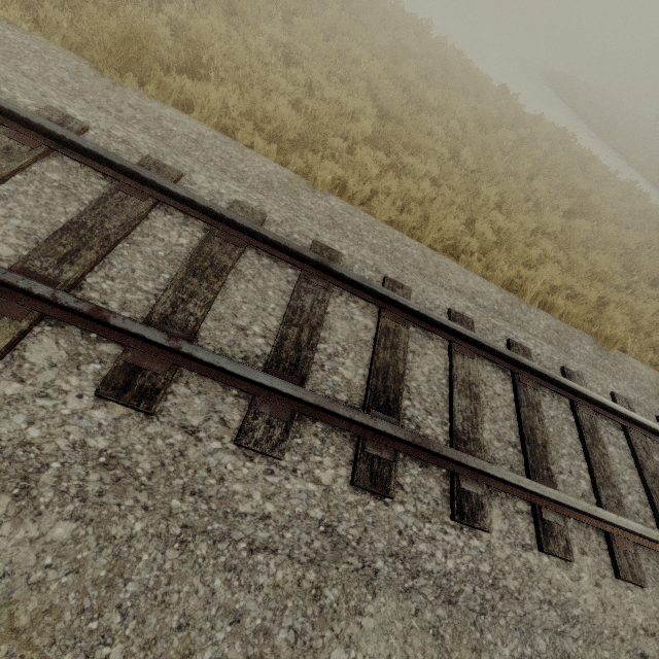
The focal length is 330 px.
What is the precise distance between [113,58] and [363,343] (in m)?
5.02

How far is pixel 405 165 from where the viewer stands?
727cm

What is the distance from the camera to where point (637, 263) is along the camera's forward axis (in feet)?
31.0

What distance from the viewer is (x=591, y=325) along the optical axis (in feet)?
22.1

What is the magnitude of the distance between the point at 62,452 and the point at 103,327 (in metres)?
0.86

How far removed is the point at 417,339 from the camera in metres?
3.86

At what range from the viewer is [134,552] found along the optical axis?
6.72 ft

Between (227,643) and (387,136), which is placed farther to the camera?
(387,136)

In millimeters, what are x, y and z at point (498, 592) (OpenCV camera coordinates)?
(1427, 2216, 2775)

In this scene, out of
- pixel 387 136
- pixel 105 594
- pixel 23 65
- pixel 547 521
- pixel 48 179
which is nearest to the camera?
pixel 105 594

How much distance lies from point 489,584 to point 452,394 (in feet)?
5.37

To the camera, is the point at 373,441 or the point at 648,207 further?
the point at 648,207

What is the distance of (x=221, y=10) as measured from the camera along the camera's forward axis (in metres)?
6.74

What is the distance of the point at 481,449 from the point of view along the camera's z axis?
131 inches

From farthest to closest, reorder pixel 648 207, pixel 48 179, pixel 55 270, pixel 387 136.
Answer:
pixel 648 207 → pixel 387 136 → pixel 48 179 → pixel 55 270

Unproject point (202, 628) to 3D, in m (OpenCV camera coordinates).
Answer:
(-0.77, 1.82, 2.00)

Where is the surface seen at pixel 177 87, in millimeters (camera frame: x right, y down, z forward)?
(-2157, -3444, 4680)

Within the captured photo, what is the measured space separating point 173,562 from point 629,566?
4312 mm

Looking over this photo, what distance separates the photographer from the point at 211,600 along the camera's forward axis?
2078mm

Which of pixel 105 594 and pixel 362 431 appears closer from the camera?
pixel 105 594

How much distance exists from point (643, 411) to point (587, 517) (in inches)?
113

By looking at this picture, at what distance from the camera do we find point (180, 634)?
6.40ft

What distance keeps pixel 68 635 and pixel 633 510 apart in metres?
5.43
